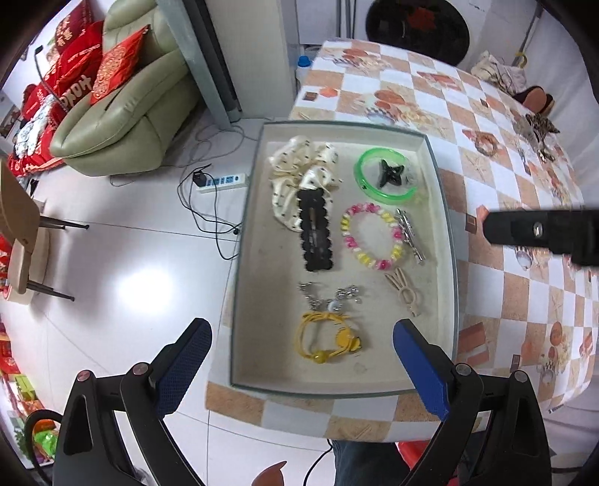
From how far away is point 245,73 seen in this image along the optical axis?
0.752 m

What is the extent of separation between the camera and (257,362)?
8.13 inches

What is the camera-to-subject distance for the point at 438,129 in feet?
0.926

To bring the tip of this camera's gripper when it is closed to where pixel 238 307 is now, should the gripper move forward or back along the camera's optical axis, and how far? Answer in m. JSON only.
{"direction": "forward", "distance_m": 0.069}

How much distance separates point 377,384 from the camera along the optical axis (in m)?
0.195

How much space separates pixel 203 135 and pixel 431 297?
4.064 ft

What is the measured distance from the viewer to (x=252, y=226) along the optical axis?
0.238 metres

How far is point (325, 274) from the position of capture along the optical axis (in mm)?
227

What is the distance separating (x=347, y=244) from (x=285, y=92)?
0.968 meters

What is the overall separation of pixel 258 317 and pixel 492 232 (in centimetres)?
20.6

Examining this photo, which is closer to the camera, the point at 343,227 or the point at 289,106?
the point at 343,227

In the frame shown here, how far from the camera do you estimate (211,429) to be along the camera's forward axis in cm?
66.2

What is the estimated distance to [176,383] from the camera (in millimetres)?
69

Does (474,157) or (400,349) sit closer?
(400,349)

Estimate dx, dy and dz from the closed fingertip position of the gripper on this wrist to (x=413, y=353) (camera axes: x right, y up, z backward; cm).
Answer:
(4.8, -0.8, 4.5)

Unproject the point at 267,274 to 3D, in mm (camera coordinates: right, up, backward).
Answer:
(-35, -19, -231)

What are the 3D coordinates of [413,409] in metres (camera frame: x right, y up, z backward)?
(0.119, -0.164, -0.185)

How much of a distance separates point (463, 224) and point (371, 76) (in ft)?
1.026

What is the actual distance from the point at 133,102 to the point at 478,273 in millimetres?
954

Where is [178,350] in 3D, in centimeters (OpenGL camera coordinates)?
(-4.9, -3.8, -7.7)

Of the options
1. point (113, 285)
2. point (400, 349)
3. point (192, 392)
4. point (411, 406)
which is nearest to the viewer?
point (400, 349)

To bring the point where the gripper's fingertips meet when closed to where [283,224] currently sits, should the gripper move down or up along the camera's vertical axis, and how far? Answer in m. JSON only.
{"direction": "up", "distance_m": 0.068}

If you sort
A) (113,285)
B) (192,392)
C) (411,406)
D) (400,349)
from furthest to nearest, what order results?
(113,285) > (192,392) > (411,406) > (400,349)

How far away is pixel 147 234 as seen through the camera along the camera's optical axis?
892mm

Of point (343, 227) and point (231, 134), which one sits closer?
point (343, 227)

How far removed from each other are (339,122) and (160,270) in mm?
908

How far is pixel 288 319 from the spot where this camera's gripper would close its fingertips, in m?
0.092
